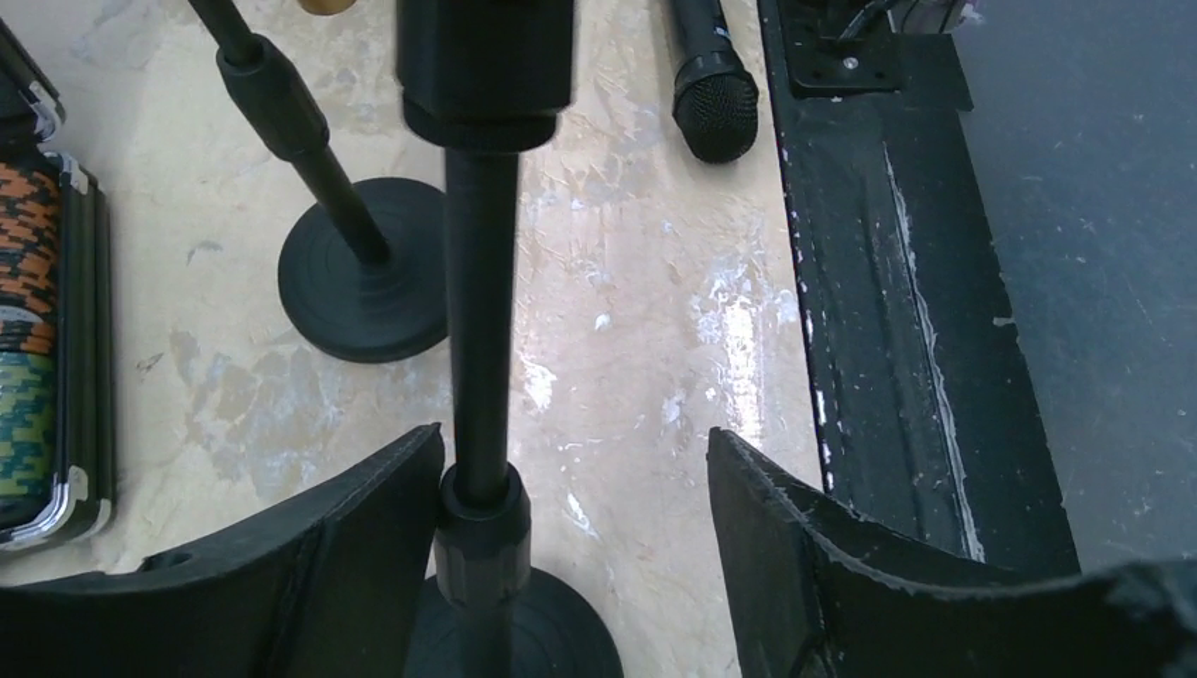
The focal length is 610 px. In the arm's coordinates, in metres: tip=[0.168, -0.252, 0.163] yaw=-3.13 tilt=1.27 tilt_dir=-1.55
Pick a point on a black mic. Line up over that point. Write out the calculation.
Black mic: at (712, 84)
Spot straight below the gripper: (597, 528)
Gap right in the image ≈ 0.063 m
Gap up in the image ≈ 0.229 m
Image right, in the arm's axes = (cos(yaw), sin(yaw)) = (cos(-3.13), sin(-3.13)) = (-1.000, -0.012)
Image up, in the arm's axes = (-sin(yaw), cos(yaw)) = (0.012, -1.000)
Move = gap right · image right + gap up · image up = 0.063 · (-1.000, -0.012) + 0.229 · (0.012, -1.000) = (-0.060, -0.230) m
Goal = tip + move = (0.168, -0.252) + (-0.060, -0.230) = (0.108, -0.482) m
Distance to move = √((-0.060)² + (-0.230)²) = 0.238 m
Lined up before moving (within 0.02 m)? 0.238 ≥ 0.02, so no
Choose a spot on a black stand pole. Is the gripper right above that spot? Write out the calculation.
Black stand pole: at (363, 247)
Spot straight below the gripper: (597, 528)
Gap right in the image ≈ -0.118 m
Gap up in the image ≈ 0.129 m
Image right, in the arm's axes = (cos(yaw), sin(yaw)) = (cos(-3.13), sin(-3.13)) = (-1.000, -0.012)
Image up, in the arm's axes = (-sin(yaw), cos(yaw)) = (0.012, -1.000)
Move = gap right · image right + gap up · image up = -0.118 · (-1.000, -0.012) + 0.129 · (0.012, -1.000) = (0.120, -0.128) m
Goal = tip + move = (0.168, -0.252) + (0.120, -0.128) = (0.288, -0.380) m
Distance to move = √(0.120² + (-0.128)²) = 0.175 m
Lined up (within 0.02 m)? 0.175 ≥ 0.02, so no
